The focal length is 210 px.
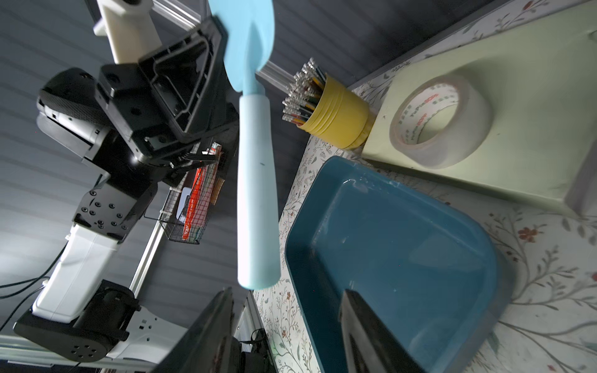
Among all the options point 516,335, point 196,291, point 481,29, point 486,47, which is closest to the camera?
point 516,335

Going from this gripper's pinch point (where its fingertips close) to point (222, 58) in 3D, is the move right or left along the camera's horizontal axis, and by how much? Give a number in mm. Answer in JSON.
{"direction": "left", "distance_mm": 46}

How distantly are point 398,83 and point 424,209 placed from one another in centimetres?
22.2

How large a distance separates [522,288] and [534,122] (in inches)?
5.65

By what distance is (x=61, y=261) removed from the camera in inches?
10.27

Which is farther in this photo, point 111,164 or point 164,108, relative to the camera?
point 111,164

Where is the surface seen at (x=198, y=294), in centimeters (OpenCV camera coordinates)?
(-31.4, 36.1, 72.7)

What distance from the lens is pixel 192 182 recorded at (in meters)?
0.586

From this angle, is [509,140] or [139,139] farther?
[509,140]

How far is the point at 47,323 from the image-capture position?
0.286 metres

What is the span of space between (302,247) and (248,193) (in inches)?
16.86

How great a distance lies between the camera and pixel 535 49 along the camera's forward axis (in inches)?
8.39

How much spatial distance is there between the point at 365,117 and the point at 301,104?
0.133 meters

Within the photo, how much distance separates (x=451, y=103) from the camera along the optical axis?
0.892 ft

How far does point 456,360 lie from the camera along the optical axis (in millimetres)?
168

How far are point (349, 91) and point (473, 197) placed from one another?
0.271 meters

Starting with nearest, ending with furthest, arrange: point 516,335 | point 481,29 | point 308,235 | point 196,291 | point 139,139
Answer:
1. point 139,139
2. point 516,335
3. point 481,29
4. point 308,235
5. point 196,291

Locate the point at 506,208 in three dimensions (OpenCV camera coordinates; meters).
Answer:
(0.231, 0.026, 0.221)

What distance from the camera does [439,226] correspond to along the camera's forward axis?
0.269 m

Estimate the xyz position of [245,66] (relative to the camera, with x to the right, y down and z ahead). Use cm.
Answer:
(-2.5, -6.3, 12.0)

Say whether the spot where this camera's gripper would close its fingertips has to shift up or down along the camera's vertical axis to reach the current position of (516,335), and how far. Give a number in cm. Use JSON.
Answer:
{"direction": "down", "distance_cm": 7.7}

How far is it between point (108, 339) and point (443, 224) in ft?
1.696

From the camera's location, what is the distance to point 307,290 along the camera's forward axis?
394mm

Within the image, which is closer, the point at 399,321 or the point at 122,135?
the point at 122,135

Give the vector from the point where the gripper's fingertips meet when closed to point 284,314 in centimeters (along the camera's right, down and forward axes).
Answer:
(-1.4, 25.5, 42.6)

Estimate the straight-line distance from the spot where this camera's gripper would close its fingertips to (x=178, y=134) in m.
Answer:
0.142

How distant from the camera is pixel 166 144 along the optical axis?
0.558 feet
